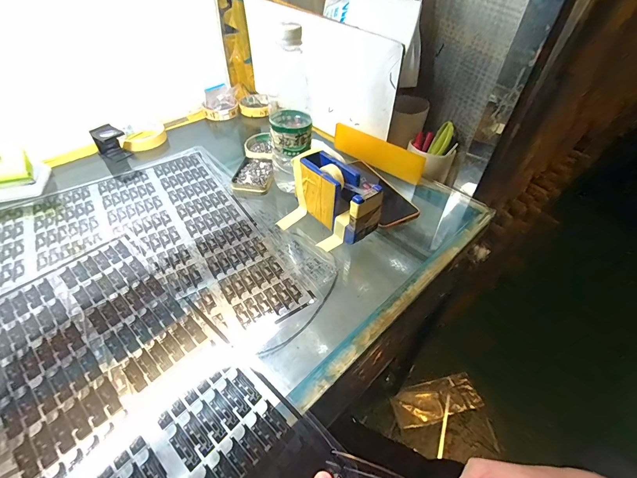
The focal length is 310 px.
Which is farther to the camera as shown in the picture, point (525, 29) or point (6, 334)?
point (525, 29)

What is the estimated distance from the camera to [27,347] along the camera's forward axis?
0.315 m

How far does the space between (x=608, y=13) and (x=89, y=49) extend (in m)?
0.925

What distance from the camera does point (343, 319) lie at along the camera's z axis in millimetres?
543

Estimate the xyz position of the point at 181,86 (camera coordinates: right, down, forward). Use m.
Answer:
(-0.325, -0.362, 0.737)

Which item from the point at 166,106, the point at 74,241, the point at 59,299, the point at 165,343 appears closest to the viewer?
the point at 165,343

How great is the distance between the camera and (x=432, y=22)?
535mm

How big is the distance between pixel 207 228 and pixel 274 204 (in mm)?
109

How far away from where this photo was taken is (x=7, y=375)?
0.296m

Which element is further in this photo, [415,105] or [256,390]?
[415,105]

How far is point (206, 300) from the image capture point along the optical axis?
0.358 meters

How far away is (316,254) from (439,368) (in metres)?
0.985

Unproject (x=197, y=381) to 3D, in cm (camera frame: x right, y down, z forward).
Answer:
(-11.4, 13.4, 29.3)

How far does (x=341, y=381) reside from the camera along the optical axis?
104.0cm

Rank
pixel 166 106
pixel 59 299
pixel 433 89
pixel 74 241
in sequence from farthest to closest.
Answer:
pixel 166 106 > pixel 433 89 > pixel 74 241 > pixel 59 299

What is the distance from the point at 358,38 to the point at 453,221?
0.345 m

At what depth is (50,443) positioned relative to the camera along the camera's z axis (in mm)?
257

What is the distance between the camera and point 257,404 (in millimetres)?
279

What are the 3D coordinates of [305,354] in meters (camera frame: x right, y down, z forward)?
(-0.020, 0.181, 0.487)

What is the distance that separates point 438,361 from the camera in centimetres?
115.6

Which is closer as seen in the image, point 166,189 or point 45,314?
point 45,314

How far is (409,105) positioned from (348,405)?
90.0 cm

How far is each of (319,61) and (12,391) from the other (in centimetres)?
63.8
